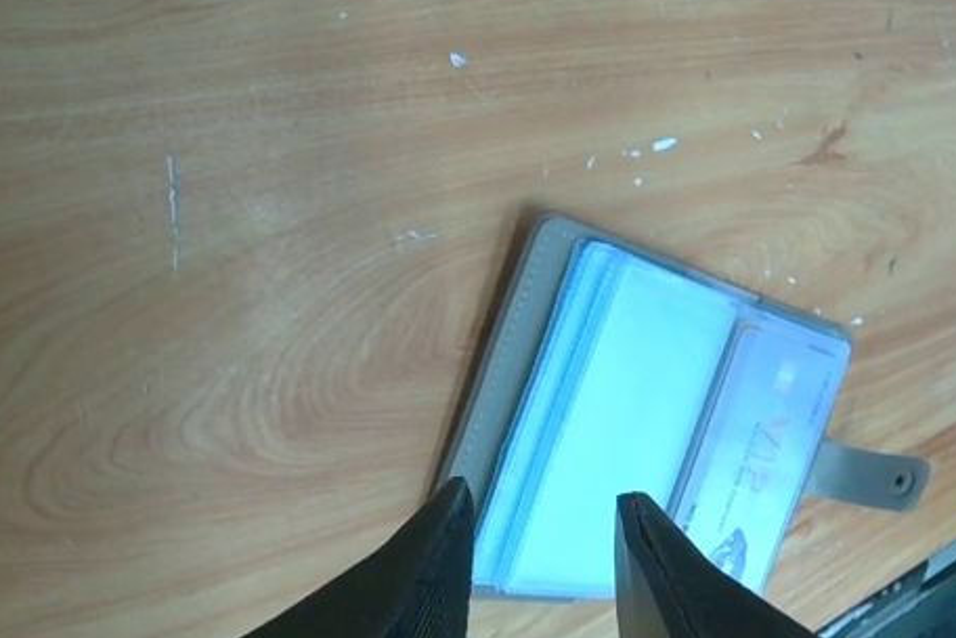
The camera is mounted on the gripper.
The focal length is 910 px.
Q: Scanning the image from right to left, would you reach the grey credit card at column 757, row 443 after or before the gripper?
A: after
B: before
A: B
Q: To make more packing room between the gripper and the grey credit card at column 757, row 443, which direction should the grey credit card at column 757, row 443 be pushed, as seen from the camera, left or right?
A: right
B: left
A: A
